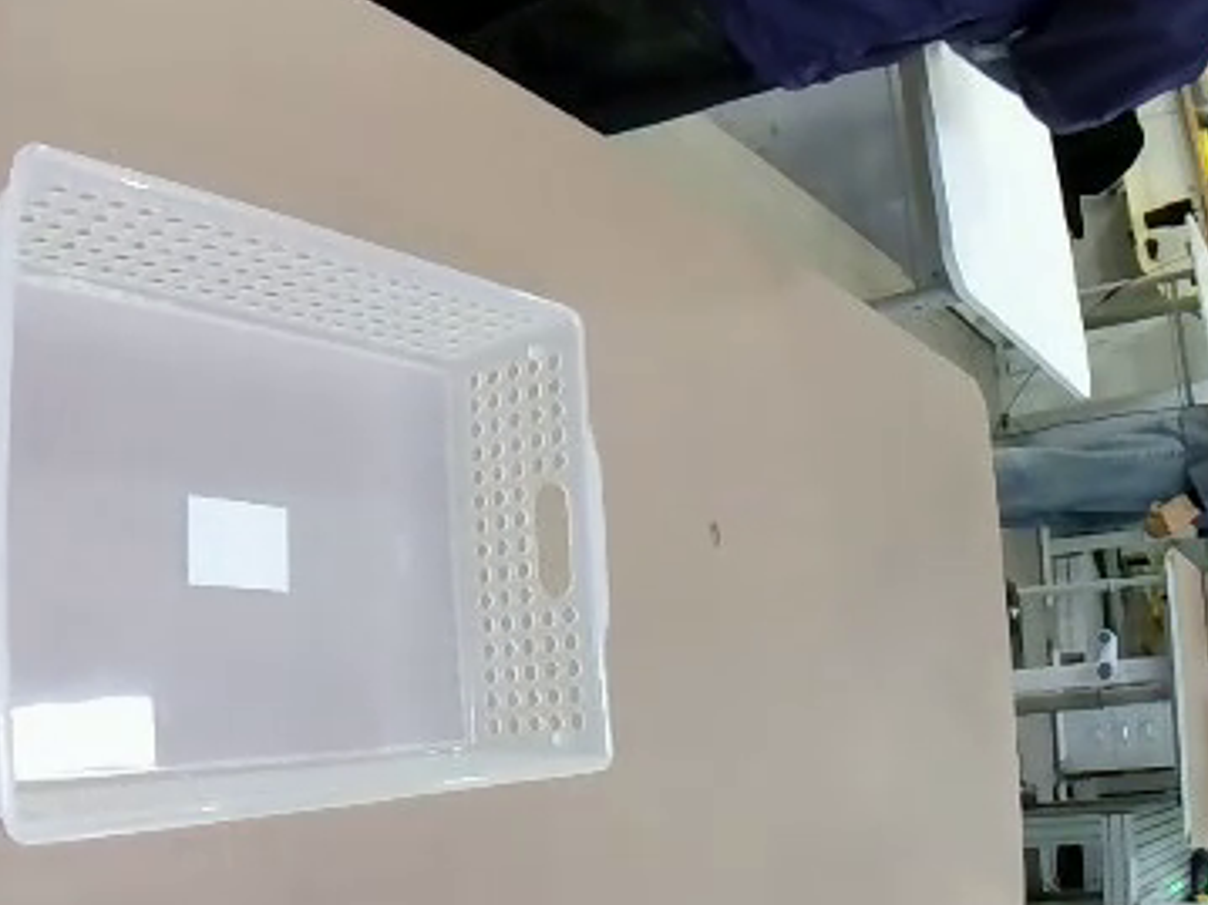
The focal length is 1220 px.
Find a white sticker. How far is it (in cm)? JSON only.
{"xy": [237, 539], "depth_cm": 46.4}
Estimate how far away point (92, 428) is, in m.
0.411
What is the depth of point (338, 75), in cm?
52.3
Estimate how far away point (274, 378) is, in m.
0.486
